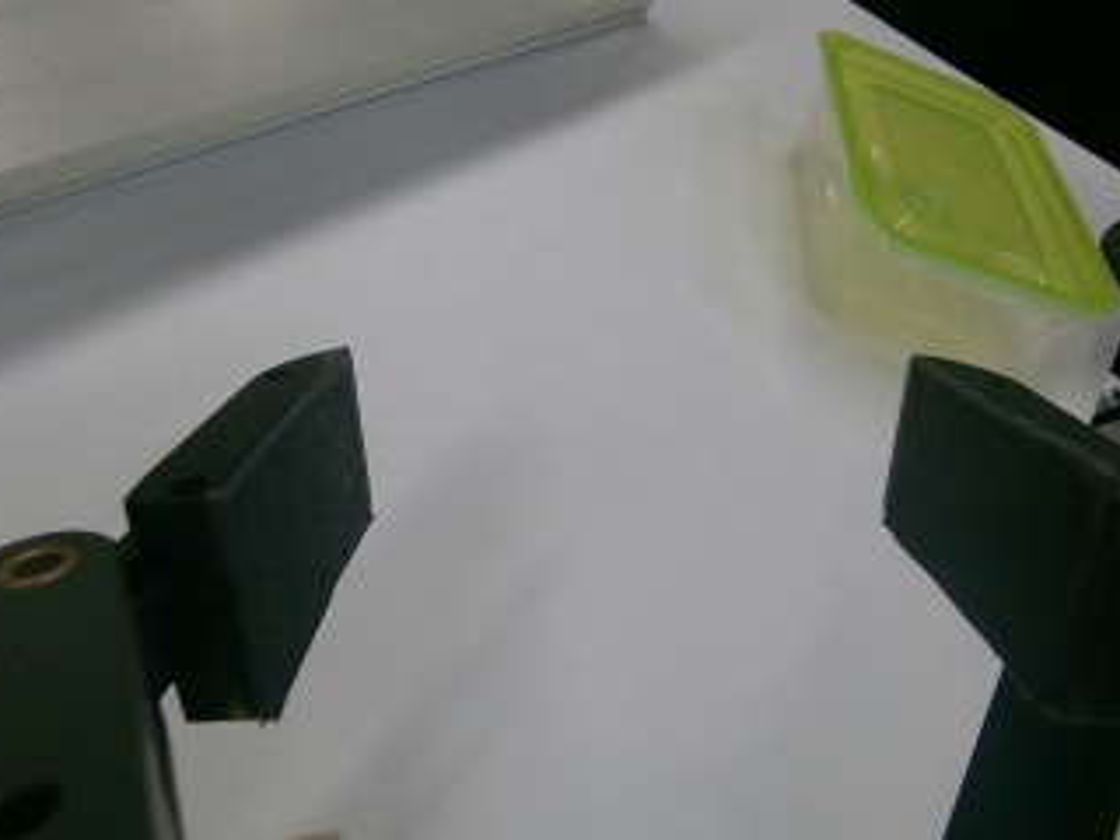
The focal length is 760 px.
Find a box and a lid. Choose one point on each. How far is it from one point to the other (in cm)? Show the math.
Box: pixel (950, 246), depth ≈ 26.3 cm
Lid: pixel (957, 176), depth ≈ 30.9 cm
Gap in the image plane ≈ 4.7 cm
Depth gap = 30.9 - 26.3 = 4.6 cm
Distance = √(gap in the image plane² + depth gap²) = √(4.7² + 4.6²) = 6.6 cm
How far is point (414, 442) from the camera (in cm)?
20.5
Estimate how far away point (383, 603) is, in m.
0.177
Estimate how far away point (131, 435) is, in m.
0.181
